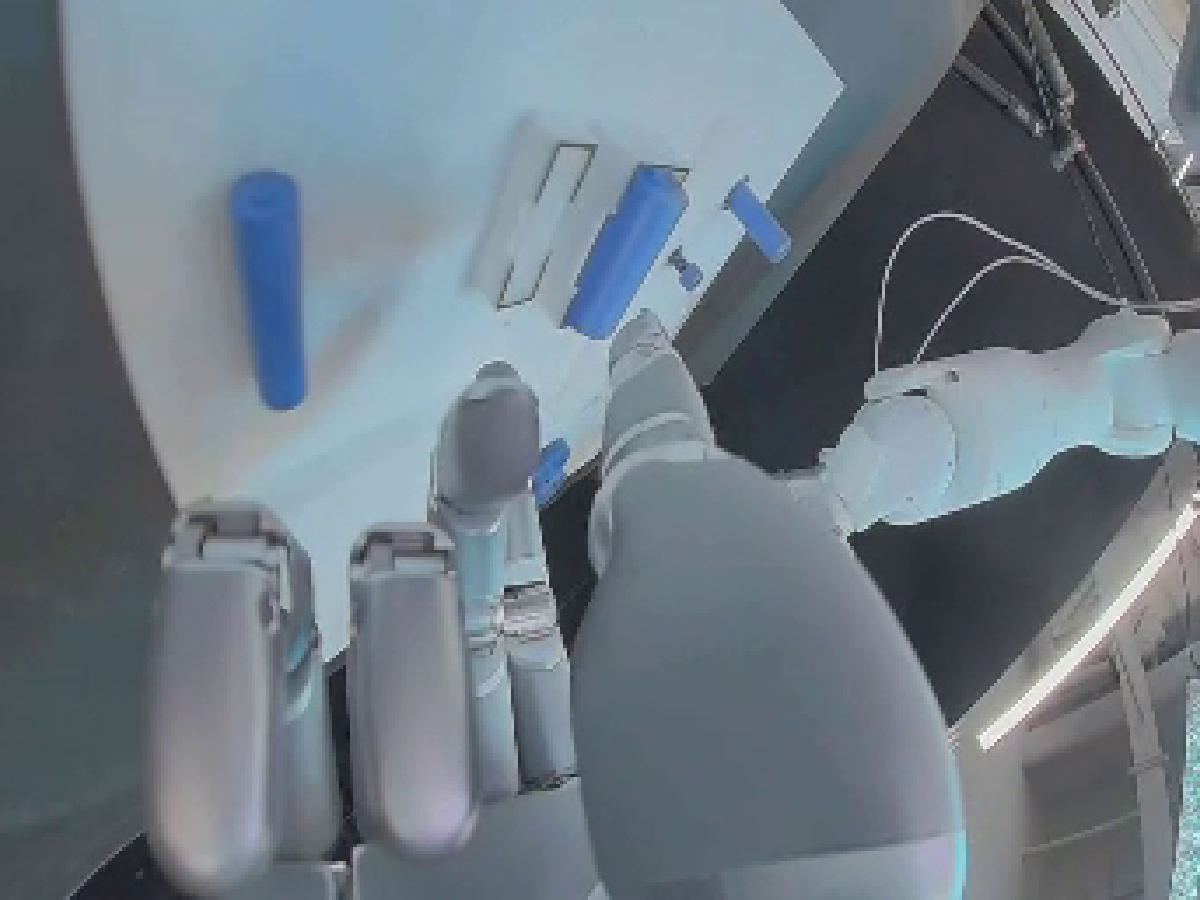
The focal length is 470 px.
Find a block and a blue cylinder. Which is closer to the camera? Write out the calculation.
Block: at (624, 246), depth ≈ 16.4 cm
Blue cylinder: at (267, 288), depth ≈ 8.1 cm
Comparison: 8.1 < 16.4
Answer: blue cylinder
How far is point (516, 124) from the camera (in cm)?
11.8
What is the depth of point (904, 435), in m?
0.332
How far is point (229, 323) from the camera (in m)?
0.093
